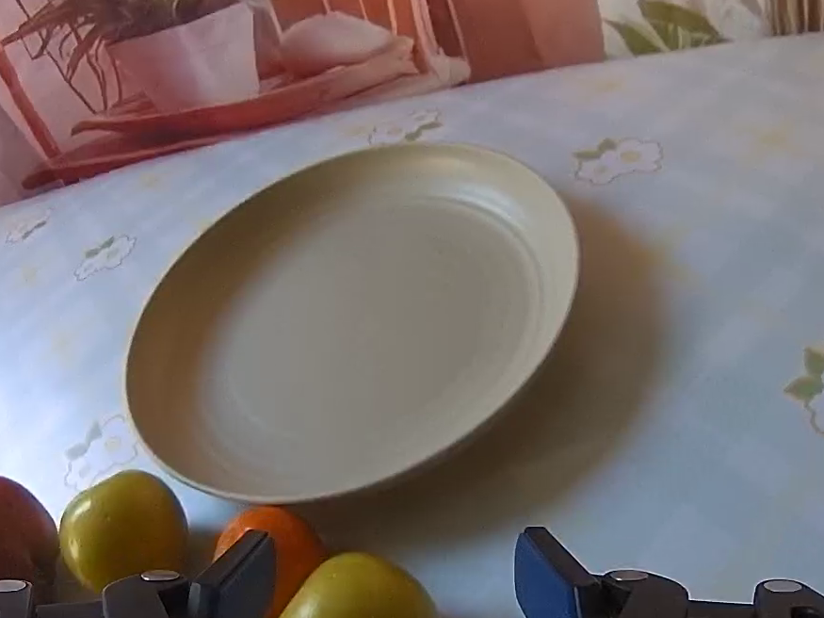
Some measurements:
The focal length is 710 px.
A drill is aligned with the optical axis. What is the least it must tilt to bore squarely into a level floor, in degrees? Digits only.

48

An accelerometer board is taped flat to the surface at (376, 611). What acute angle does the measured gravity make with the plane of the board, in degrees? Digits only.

56

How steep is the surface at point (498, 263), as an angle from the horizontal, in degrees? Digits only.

13

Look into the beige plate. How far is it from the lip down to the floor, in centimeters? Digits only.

2.2

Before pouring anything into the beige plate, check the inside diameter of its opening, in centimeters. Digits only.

18.6

